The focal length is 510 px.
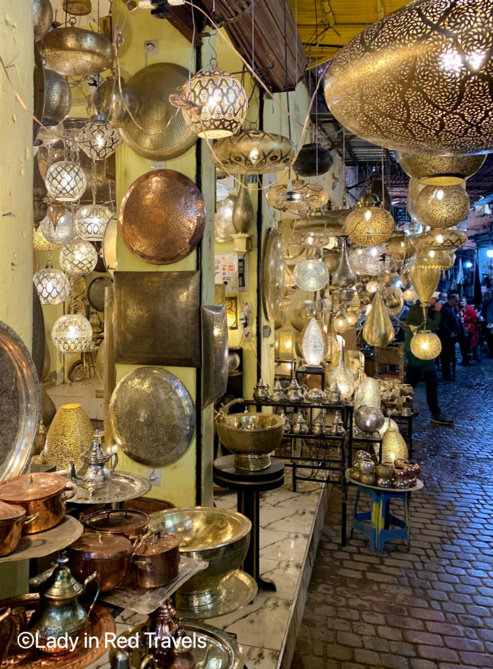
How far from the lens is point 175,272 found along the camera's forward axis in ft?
9.11

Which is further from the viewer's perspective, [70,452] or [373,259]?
[373,259]

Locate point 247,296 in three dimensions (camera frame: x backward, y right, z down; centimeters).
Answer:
(-474, 1, -35)

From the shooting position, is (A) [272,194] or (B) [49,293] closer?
(B) [49,293]

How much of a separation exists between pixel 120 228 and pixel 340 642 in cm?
258

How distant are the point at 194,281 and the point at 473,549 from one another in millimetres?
2983

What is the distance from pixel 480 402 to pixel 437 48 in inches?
385

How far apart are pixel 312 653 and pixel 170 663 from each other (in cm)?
174

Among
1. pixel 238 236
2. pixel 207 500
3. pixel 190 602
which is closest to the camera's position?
pixel 190 602

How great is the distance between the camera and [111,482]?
152 centimetres

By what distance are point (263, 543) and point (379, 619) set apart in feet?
2.74

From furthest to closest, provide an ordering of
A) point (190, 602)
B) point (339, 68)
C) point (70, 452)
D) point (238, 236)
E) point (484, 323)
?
point (484, 323) > point (238, 236) > point (70, 452) > point (190, 602) > point (339, 68)

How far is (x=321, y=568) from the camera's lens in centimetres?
353

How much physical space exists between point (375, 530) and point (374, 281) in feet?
12.0

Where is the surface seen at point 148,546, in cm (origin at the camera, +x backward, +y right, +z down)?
(-116, -22, 48)

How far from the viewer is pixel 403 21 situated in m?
0.99

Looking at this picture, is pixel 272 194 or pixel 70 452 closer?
pixel 70 452

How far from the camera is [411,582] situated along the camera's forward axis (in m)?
3.36

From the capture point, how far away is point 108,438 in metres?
2.98

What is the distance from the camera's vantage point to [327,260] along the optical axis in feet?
19.6

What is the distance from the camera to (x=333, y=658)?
2.58m

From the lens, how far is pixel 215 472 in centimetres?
273

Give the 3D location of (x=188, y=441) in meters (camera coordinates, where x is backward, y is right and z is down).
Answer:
(-2.77, -0.32, 0.59)
